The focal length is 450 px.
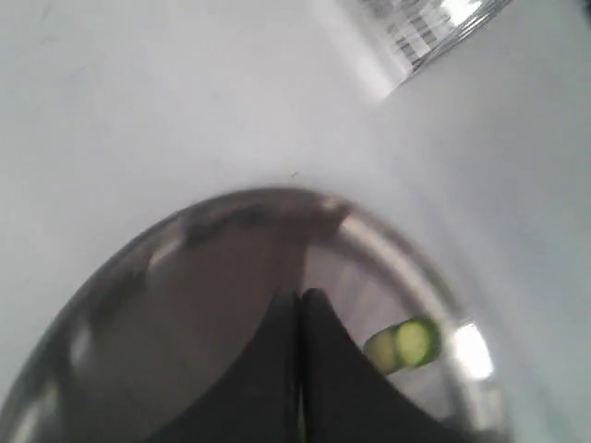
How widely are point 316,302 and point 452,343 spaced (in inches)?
8.05

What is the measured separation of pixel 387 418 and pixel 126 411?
15.4 centimetres

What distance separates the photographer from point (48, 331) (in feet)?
0.59

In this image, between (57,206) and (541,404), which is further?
(541,404)

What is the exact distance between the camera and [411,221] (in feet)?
1.00

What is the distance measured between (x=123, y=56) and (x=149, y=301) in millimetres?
135

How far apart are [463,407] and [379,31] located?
10.25 inches

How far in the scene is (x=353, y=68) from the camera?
335mm

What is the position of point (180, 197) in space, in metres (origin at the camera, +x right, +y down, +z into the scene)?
(-0.058, -0.002, 0.232)

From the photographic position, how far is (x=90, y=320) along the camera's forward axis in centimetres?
18.8

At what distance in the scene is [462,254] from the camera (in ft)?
1.04

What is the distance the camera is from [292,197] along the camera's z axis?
0.26 metres

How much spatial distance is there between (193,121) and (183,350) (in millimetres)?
122

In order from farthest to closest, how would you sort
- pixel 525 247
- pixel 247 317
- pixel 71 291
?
pixel 525 247
pixel 247 317
pixel 71 291

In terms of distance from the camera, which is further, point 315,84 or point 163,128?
point 315,84

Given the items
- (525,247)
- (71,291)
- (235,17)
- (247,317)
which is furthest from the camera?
(525,247)

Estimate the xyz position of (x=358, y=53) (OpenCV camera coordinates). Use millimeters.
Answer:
(49, -111, 345)

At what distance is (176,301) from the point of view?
208mm

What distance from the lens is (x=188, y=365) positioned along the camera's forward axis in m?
0.20

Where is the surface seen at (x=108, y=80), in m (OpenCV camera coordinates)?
(-0.097, -0.063, 0.240)

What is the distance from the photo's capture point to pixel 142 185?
0.23 meters

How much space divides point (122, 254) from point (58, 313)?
33 millimetres

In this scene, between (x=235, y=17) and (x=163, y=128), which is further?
(x=235, y=17)
